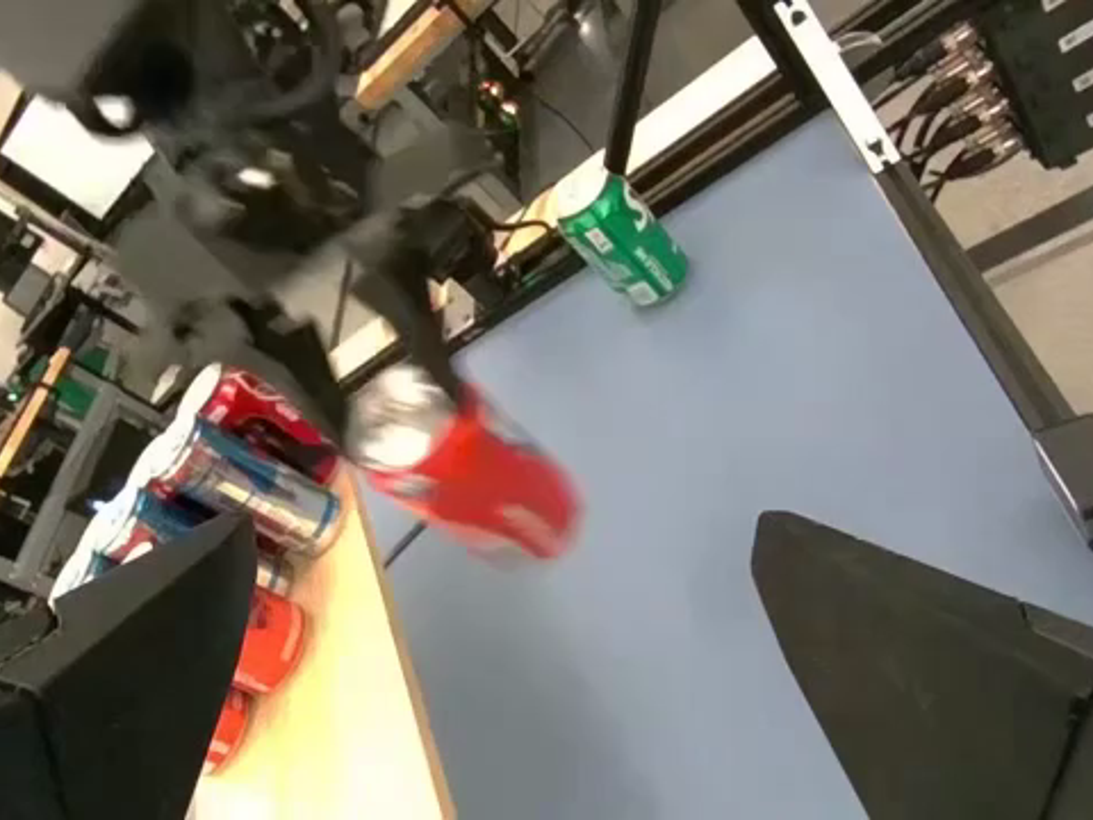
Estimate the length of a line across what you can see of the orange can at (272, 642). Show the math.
Physical size ~ 6.7 cm
Endpoints: (260, 692), (284, 597)
Size in the image = sqrt((284 - 260)**2 + (692 - 597)**2) = 98 px
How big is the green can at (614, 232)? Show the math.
Physical size ~ 14.2 cm
Endpoints: (570, 178), (666, 297)
Size in the image = sqrt((666 - 570)**2 + (297 - 178)**2) = 153 px
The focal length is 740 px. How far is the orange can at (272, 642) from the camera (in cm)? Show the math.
Distance from the camera = focal length * physical size / size in the image = 740 * 6.7 / 98 = 50.6 cm
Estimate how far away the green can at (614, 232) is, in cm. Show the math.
Distance from the camera = focal length * physical size / size in the image = 740 * 14.2 / 153 = 68.7 cm
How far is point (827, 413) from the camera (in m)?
0.517
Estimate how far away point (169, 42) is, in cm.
23.5
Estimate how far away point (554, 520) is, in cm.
36.8
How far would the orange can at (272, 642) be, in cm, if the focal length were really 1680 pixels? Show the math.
Distance from the camera = focal length * physical size / size in the image = 1680 * 6.7 / 98 = 114.9 cm
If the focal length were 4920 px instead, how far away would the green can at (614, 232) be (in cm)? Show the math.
Distance from the camera = focal length * physical size / size in the image = 4920 * 14.2 / 153 = 456.6 cm
